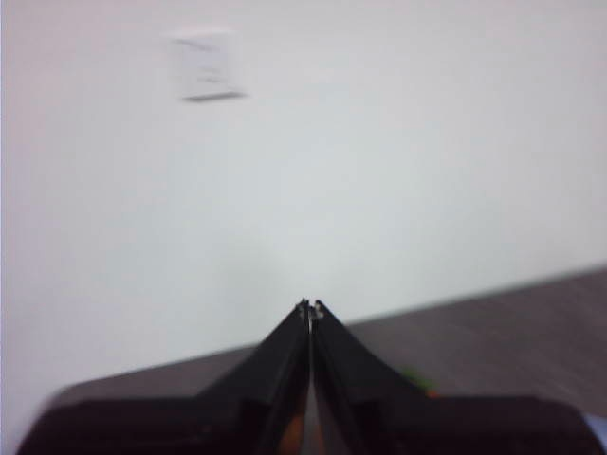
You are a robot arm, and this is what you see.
Along the camera's viewing axis, pixel (545, 170) is 0.883 m out.
From pixel (209, 208) to pixel (545, 170) it is 0.675 m.
From the lens, pixel (584, 85) is about 0.853 m away.
Measured from the camera, pixel (206, 335) is 0.808 m away.
Pixel (386, 137) has a depth from the camera of 0.788 m.
Measured point to point, pixel (206, 335) and pixel (386, 137) are 0.496 m apart.
Straight-line distance, pixel (545, 123) to pixel (485, 298): 0.376 m.
Pixel (209, 208) appears at a camera distance of 0.746 m.
